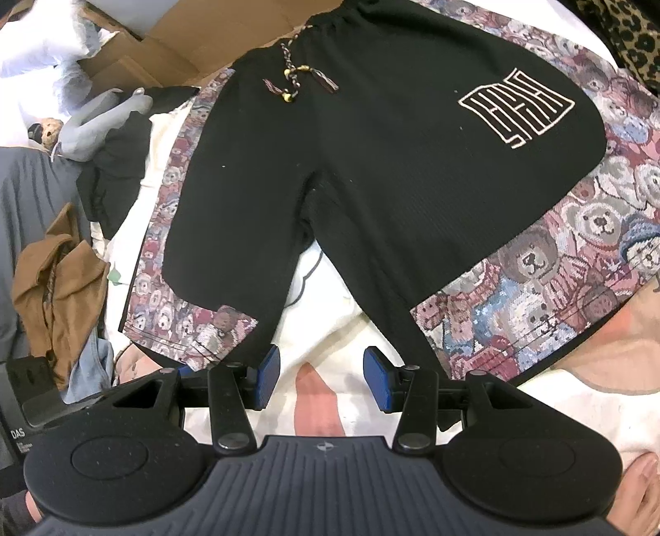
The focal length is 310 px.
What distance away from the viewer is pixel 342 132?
286 mm

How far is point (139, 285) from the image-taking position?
42.8cm

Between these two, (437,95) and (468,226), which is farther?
(437,95)

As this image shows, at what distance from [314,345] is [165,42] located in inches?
31.69

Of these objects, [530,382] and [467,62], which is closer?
[530,382]

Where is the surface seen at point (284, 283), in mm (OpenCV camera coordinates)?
(-38, 3, 272)

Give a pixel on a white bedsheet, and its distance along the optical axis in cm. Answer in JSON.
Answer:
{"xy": [330, 338], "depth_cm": 22.6}

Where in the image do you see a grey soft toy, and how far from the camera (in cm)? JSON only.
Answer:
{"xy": [95, 118], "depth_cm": 49.5}

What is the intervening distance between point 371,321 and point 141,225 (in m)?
0.485

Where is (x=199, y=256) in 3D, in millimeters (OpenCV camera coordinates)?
(-159, -29, 360)

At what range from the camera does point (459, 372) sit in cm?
17.2

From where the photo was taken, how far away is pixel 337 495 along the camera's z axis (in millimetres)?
43

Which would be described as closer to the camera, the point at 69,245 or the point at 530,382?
the point at 530,382

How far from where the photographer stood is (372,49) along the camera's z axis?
29.9 centimetres

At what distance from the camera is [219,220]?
35.7cm

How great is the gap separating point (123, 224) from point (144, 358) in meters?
0.317

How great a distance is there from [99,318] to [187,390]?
23.35 inches

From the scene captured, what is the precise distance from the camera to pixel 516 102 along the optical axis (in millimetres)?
198

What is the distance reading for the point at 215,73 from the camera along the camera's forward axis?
0.615m
